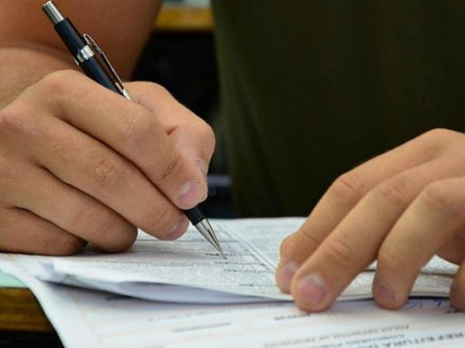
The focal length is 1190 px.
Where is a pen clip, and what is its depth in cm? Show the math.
Location: (108, 64)
Endpoints: (86, 34), (130, 100)
Apparent size = sqrt((130 - 86)^2 + (100 - 34)^2) = 79 px
Physical size: about 4.0 cm
Depth = focal length * physical size / apparent size = 1190 * 4.0 / 79 = 60.3 cm
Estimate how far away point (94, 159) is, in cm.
55.3
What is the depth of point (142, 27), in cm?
81.6
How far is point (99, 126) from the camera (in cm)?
55.0
